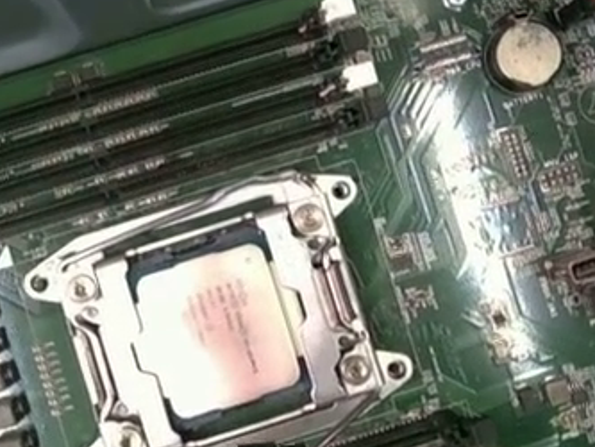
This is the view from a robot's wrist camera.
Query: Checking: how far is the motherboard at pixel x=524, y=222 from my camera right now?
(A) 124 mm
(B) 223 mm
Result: (B)
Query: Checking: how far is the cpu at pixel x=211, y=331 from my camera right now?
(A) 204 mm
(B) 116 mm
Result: (A)
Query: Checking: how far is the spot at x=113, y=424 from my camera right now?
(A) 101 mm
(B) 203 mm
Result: (B)
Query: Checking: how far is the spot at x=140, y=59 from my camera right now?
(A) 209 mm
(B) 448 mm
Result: (A)
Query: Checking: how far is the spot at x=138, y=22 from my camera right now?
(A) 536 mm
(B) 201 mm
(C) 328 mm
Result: (B)
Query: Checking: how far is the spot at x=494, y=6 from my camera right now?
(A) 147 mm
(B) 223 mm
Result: (B)
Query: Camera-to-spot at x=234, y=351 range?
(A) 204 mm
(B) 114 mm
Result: (A)
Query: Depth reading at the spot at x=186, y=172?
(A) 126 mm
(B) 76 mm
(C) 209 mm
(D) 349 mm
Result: (C)
